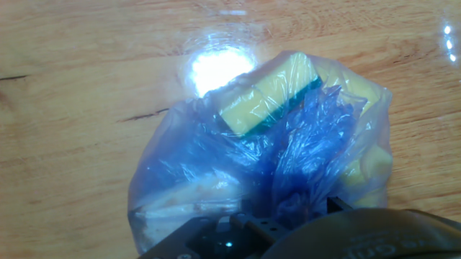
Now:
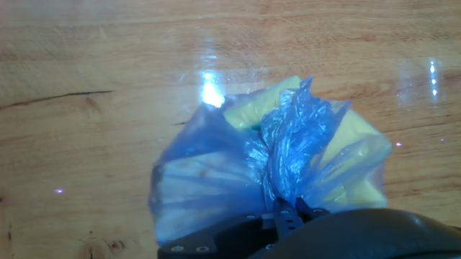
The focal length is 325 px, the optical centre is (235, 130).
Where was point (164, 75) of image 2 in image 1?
[102, 45]
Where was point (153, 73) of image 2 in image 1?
[85, 43]
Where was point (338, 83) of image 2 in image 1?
[372, 40]
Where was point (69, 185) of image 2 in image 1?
out of view
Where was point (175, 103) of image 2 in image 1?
[122, 87]
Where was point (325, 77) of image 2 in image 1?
[353, 32]
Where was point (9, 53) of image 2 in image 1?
out of view
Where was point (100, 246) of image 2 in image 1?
out of view
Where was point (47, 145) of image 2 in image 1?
out of view
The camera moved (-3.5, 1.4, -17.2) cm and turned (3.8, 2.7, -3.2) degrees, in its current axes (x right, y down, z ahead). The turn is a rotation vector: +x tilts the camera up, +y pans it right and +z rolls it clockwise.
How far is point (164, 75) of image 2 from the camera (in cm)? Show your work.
Match in image 1: (102, 45)
Lens distortion: small
Without the rotation = (102, 45) rotated by (-3.8, -2.7, 3.2) degrees = (90, 58)
Shift in x = 90 - 164 = -74 px
Pixels from centre = 90 - 235 = -145 px
Depth = (focal length × move right - pixels from centre × move ahead) / shift = (325 × (-3.5) - (-145) × (-17.2)) / (-74) = (-1137.5 - 2494) / (-74) = -3631.5 / (-74) = 49.1 cm
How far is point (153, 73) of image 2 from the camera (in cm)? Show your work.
Match in image 1: (85, 43)
Lens distortion: small
Without the rotation = (85, 43) rotated by (-3.8, -2.7, 3.2) degrees = (73, 55)
Shift in x = 73 - 153 = -80 px
Pixels from centre = 73 - 235 = -162 px
Depth = (focal length × move right - pixels from centre × move ahead) / shift = (325 × (-3.5) - (-162) × (-17.2)) / (-80) = (-1137.5 - 2786.4) / (-80) = -3923.9 / (-80) = 49.0 cm
